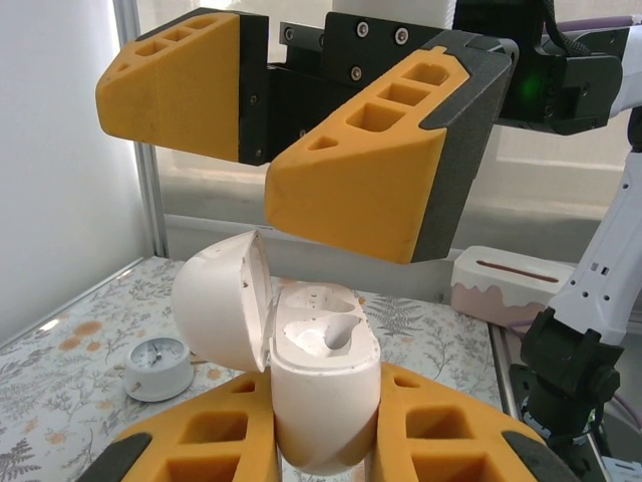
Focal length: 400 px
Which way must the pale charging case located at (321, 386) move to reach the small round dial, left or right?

left

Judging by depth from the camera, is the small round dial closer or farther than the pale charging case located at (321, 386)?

farther

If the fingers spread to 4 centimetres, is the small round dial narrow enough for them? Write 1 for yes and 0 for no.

0

